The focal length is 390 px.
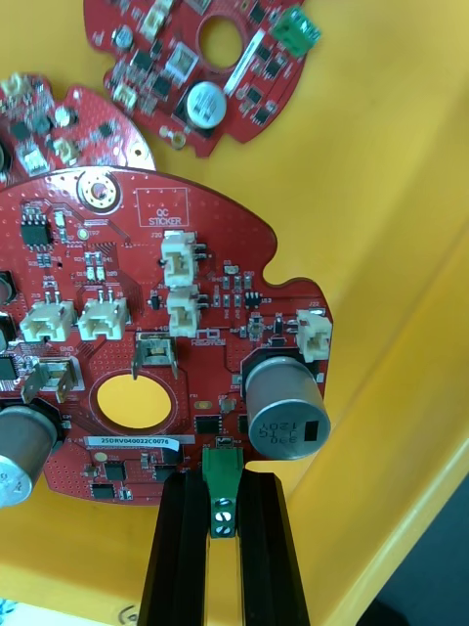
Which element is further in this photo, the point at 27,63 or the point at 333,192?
the point at 333,192

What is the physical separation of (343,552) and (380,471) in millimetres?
43

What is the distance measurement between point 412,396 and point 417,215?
0.301 feet

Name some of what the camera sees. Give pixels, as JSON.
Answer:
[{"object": "circuit board", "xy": [147, 292]}]

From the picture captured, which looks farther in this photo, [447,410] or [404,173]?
[404,173]

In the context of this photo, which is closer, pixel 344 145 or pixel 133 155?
pixel 133 155

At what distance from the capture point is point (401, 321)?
0.211 metres

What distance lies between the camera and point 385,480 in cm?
18.1

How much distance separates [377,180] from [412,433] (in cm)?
12.3

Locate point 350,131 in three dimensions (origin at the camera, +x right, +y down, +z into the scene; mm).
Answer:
(59, -82, 181)

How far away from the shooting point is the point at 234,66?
162 mm

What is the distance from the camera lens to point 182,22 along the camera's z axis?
148mm

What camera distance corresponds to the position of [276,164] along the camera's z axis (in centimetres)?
18.0

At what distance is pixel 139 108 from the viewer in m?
0.156

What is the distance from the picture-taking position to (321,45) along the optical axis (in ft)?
0.555

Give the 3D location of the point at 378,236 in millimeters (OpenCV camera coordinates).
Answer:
(79, -35, 197)

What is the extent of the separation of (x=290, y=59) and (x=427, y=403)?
0.167 meters

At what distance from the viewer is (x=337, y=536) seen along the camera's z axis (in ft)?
0.627
